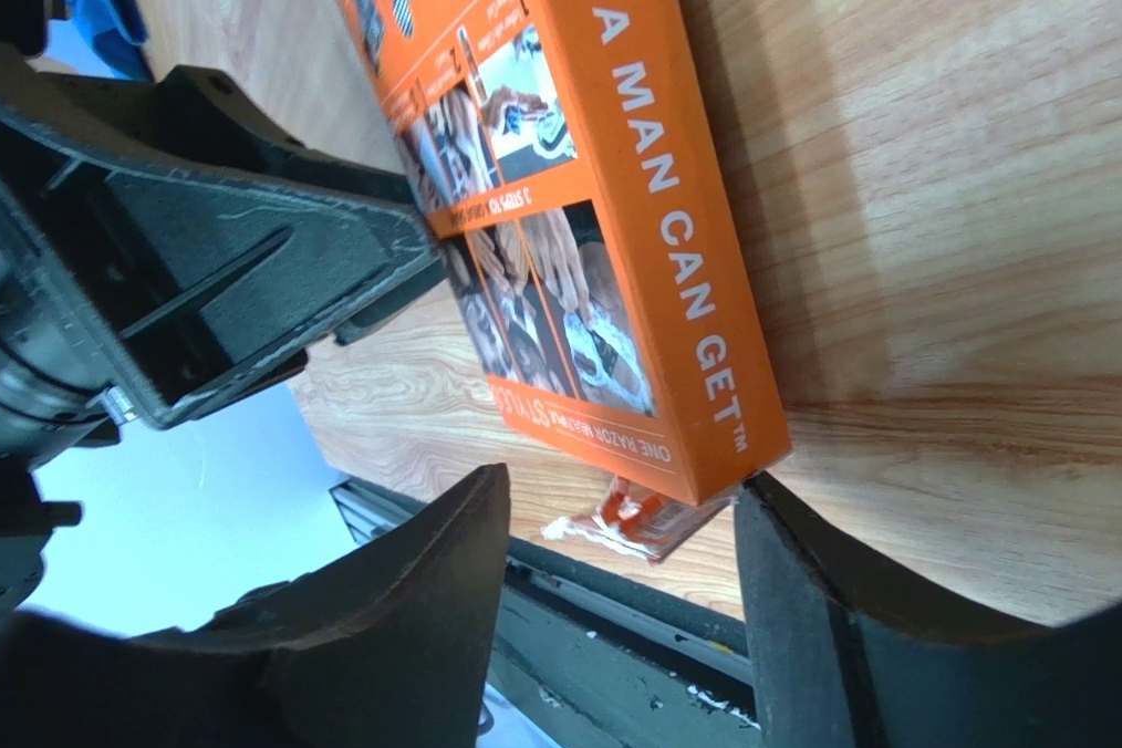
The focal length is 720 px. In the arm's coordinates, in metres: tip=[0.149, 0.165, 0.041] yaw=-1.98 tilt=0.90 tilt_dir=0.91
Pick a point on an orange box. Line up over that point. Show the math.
Orange box: at (536, 90)
Going straight down, the gripper lands at: (626, 471)
Error right in the image ≈ -0.021 m
Error up in the image ≈ 0.073 m
Image right, in the arm's axes = (cos(yaw), sin(yaw)) = (cos(-1.98), sin(-1.98)) = (-0.398, -0.917)
Image up, in the arm's axes = (-sin(yaw), cos(yaw)) = (0.917, -0.398)
Move = error right · image right + error up · image up = -0.021 · (-0.398, -0.917) + 0.073 · (0.917, -0.398) = (0.075, -0.010) m
New position = tip + move = (0.149, 0.165) + (0.075, -0.010) = (0.224, 0.155) m
Length of the move = √(0.075² + (-0.010)²) = 0.076 m
Lined up before moving (within 0.02 m)? 0.076 ≥ 0.02, so no
